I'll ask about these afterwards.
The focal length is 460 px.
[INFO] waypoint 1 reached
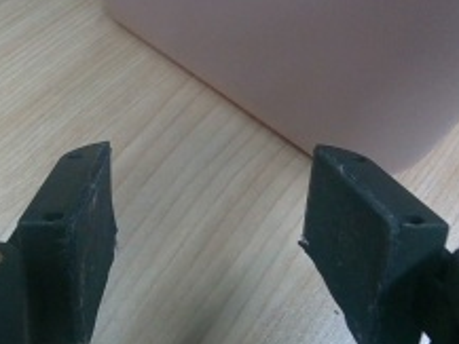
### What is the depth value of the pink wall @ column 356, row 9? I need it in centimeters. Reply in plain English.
That's 11.3 centimeters.

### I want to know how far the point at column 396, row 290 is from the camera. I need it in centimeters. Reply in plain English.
Depth: 8.4 centimeters.

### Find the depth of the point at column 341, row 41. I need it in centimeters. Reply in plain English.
Estimated at 12.3 centimeters.

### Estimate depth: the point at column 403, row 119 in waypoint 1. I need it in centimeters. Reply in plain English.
Roughly 13.3 centimeters.

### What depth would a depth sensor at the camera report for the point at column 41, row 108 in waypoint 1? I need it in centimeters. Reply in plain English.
Looks like 17.1 centimeters.

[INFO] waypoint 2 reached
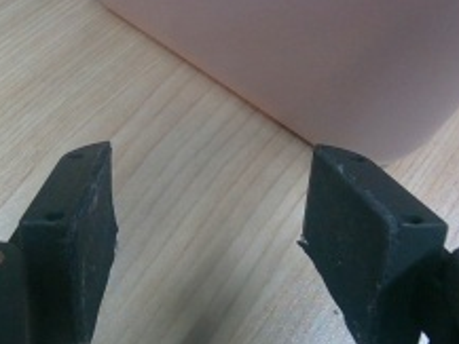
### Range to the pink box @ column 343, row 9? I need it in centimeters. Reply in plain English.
Approximately 11.4 centimeters.

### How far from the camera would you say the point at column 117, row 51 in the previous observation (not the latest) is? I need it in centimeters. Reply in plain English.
18.7 centimeters, roughly.

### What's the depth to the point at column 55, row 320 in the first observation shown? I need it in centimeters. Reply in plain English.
I'd estimate 7.6 centimeters.

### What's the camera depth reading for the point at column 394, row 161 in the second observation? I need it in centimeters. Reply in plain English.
Depth: 16.5 centimeters.

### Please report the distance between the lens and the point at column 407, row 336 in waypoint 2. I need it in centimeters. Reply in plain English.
About 8.4 centimeters.

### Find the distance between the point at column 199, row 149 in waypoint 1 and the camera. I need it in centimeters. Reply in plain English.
It's roughly 16.8 centimeters from the lens.

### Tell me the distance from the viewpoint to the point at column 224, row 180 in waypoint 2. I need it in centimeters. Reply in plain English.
15.6 centimeters, roughly.

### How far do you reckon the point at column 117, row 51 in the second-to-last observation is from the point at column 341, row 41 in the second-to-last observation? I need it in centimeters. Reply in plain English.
Best guess: 10.1 centimeters.

